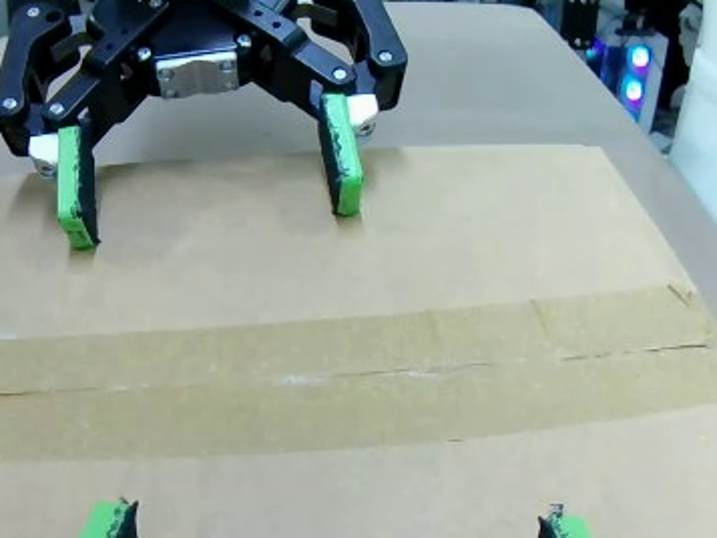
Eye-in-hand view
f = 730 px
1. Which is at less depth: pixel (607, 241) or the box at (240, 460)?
the box at (240, 460)
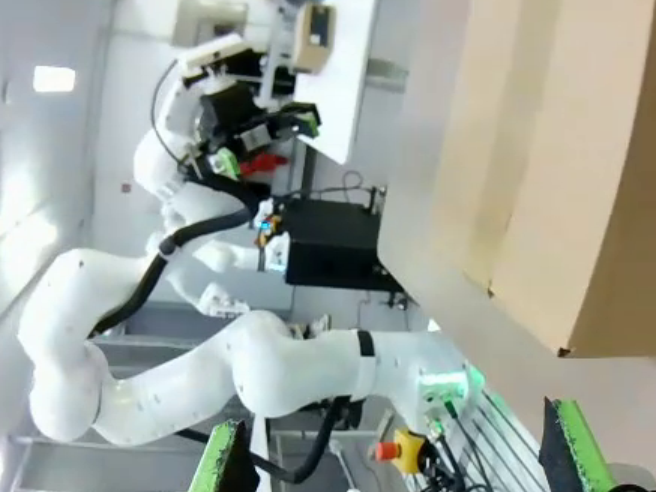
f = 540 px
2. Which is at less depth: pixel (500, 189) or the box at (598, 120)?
the box at (598, 120)
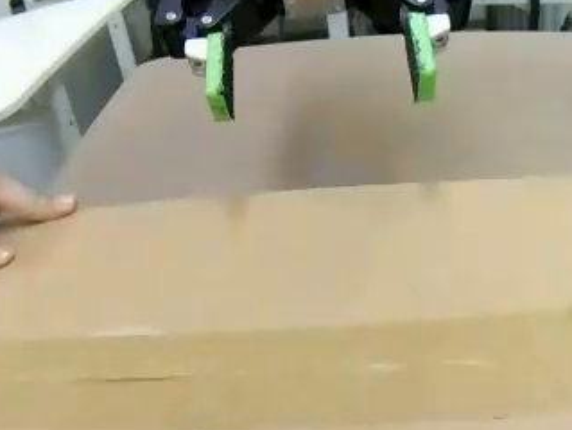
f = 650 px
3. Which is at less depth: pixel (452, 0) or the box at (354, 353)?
the box at (354, 353)
